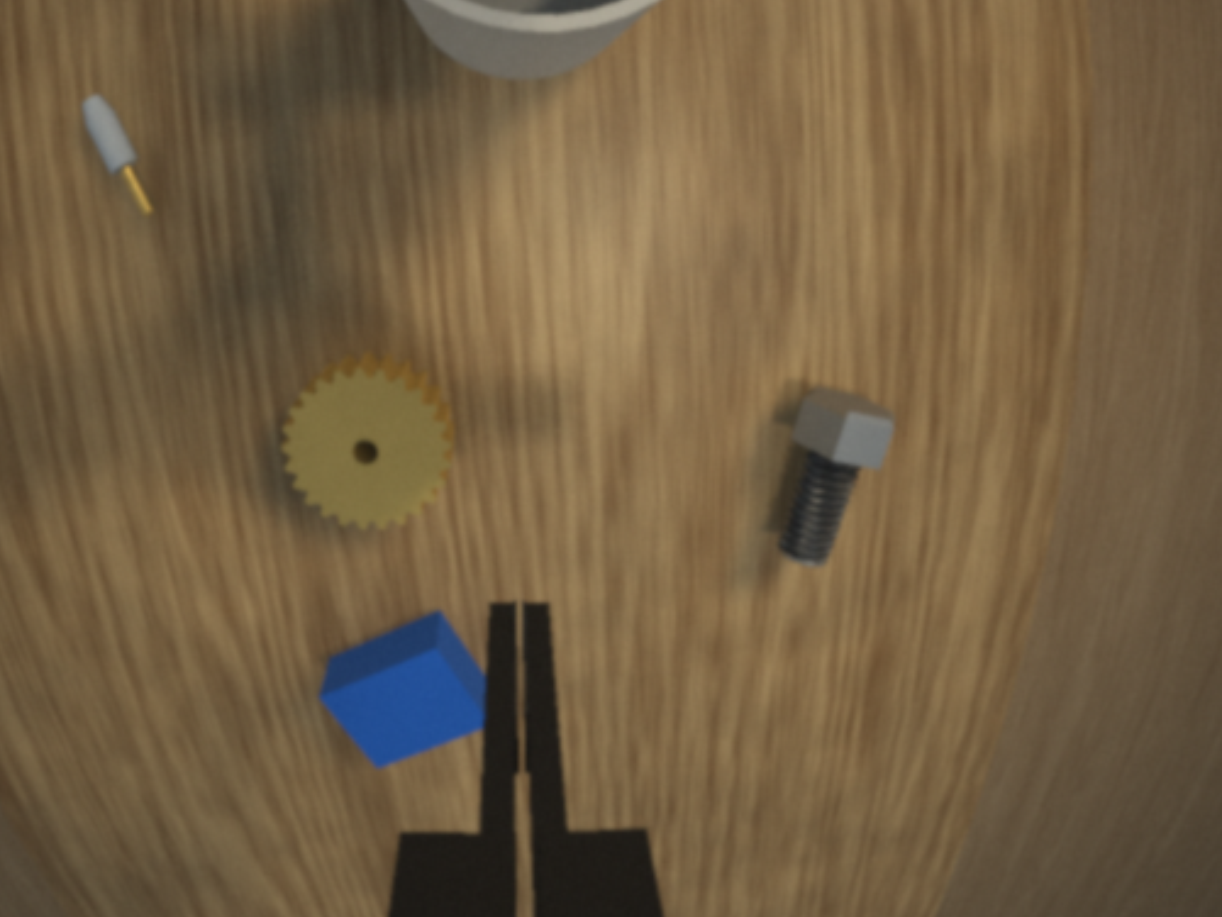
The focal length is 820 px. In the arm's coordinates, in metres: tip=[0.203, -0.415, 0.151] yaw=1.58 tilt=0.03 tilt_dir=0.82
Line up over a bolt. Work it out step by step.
Bolt: at (832, 469)
Going straight down, the gripper lands at: (509, 447)
Offset right in the picture ≈ 0.104 m
Offset up in the picture ≈ 0.000 m
Picture right, in the arm's axes = (cos(yaw), sin(yaw)) = (cos(1.58), sin(1.58)) = (-0.009, 1.000)
Picture up, in the arm's axes = (-sin(yaw), cos(yaw)) = (-1.000, -0.009)
Move = offset right × picture right + offset up × picture up = 0.104 × (-0.009, 1.000) + 0.000 × (-1.000, -0.009) = (-0.001, 0.104) m
Goal = tip + move = (0.203, -0.415) + (-0.001, 0.104) = (0.202, -0.311) m
Length of the move = √((-0.001)² + 0.104²) = 0.104 m
Lined up already (within 0.02 m)? 0.104 ≥ 0.02, so no
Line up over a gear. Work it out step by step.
Gear: at (379, 418)
Going straight down, the gripper lands at: (509, 447)
Offset right in the picture ≈ -0.040 m
Offset up in the picture ≈ 0.018 m
Picture right, in the arm's axes = (cos(yaw), sin(yaw)) = (cos(1.58), sin(1.58)) = (-0.009, 1.000)
Picture up, in the arm's axes = (-sin(yaw), cos(yaw)) = (-1.000, -0.009)
Move = offset right × picture right + offset up × picture up = -0.040 × (-0.009, 1.000) + 0.018 × (-1.000, -0.009) = (-0.018, -0.040) m
Goal = tip + move = (0.203, -0.415) + (-0.018, -0.040) = (0.185, -0.455) m
Length of the move = √((-0.018)² + (-0.040)²) = 0.044 m
Lined up already (within 0.02 m)? 0.044 ≥ 0.02, so no
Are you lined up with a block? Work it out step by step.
Block: at (406, 691)
Going straight down, the gripper lands at: (509, 447)
Offset right in the picture ≈ -0.039 m
Offset up in the picture ≈ -0.082 m
Picture right, in the arm's axes = (cos(yaw), sin(yaw)) = (cos(1.58), sin(1.58)) = (-0.009, 1.000)
Picture up, in the arm's axes = (-sin(yaw), cos(yaw)) = (-1.000, -0.009)
Move = offset right × picture right + offset up × picture up = -0.039 × (-0.009, 1.000) + (-0.082) × (-1.000, -0.009) = (0.082, -0.038) m
Goal = tip + move = (0.203, -0.415) + (0.082, -0.038) = (0.285, -0.453) m
Length of the move = √(0.082² + (-0.038)²) = 0.090 m
Lined up (within 0.02 m)? 0.090 ≥ 0.02, so no
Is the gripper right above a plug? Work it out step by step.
Plug: at (115, 147)
Going straight down, the gripper lands at: (509, 447)
Offset right in the picture ≈ -0.124 m
Offset up in the picture ≈ 0.105 m
Picture right, in the arm's axes = (cos(yaw), sin(yaw)) = (cos(1.58), sin(1.58)) = (-0.009, 1.000)
Picture up, in the arm's axes = (-sin(yaw), cos(yaw)) = (-1.000, -0.009)
Move = offset right × picture right + offset up × picture up = -0.124 × (-0.009, 1.000) + 0.105 × (-1.000, -0.009) = (-0.104, -0.125) m
Goal = tip + move = (0.203, -0.415) + (-0.104, -0.125) = (0.099, -0.540) m
Length of the move = √((-0.104)² + (-0.125)²) = 0.163 m
Lined up (within 0.02 m)? 0.163 ≥ 0.02, so no
